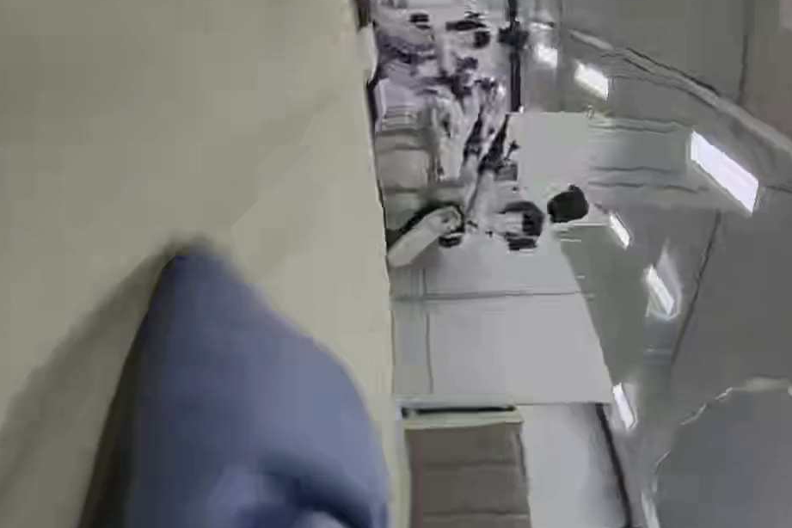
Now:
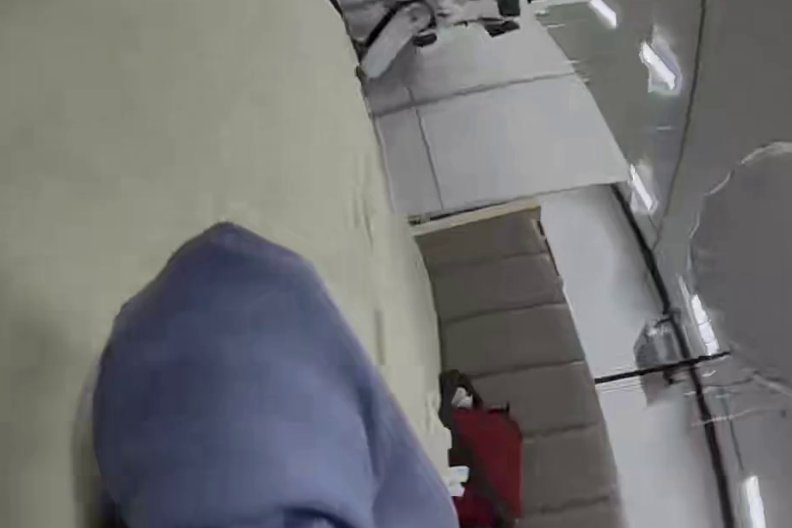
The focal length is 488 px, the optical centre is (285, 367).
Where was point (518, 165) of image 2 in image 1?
[512, 372]
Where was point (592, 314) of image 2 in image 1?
[553, 526]
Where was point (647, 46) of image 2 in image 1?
[653, 270]
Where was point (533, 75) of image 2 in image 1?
[541, 290]
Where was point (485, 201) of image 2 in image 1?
[475, 403]
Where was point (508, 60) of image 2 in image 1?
[521, 274]
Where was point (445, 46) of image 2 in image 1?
[468, 251]
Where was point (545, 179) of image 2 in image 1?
[534, 391]
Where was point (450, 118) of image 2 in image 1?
[458, 318]
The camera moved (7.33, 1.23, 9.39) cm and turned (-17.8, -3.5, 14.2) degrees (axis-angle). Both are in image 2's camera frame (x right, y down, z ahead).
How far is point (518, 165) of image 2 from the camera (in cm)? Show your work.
Same point in image 1: (512, 372)
Lens distortion: too large to triangulate
Estimated depth ≈ 260.8 cm
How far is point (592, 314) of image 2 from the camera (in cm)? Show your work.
Same point in image 1: (553, 526)
Lens distortion: too large to triangulate
Estimated depth ≈ 618.3 cm
